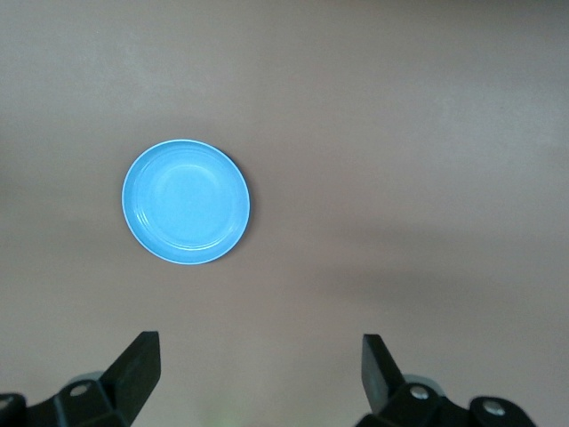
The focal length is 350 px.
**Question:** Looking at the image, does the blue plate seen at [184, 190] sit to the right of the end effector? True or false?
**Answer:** False.

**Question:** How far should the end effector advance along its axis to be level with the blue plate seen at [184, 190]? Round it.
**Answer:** Approximately 40 cm.

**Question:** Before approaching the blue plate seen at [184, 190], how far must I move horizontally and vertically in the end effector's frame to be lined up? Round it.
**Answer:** Left 15 cm / up 5 cm.

